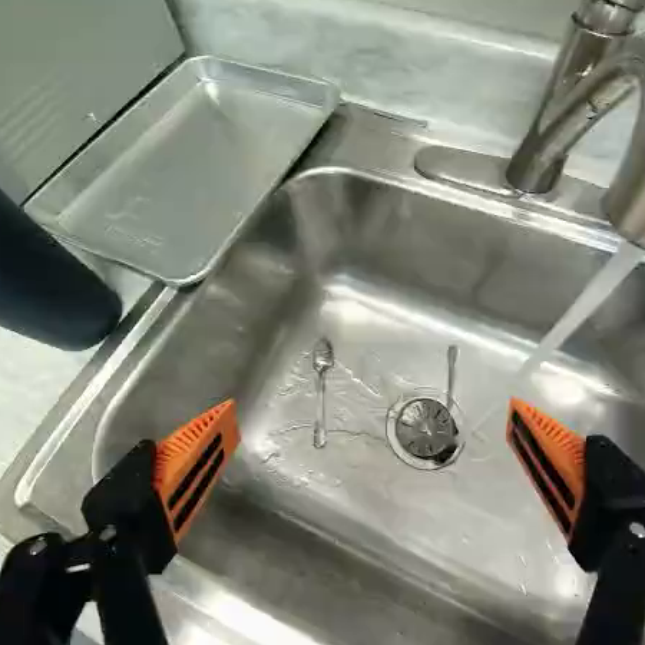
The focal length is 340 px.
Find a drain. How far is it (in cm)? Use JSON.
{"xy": [422, 430], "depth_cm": 48.8}
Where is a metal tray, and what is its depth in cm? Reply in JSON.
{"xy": [158, 194], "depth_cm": 38.7}
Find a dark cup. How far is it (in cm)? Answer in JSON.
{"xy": [17, 287], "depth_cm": 22.9}
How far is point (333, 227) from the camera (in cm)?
46.0
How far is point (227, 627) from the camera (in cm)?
22.9
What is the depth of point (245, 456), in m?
0.46
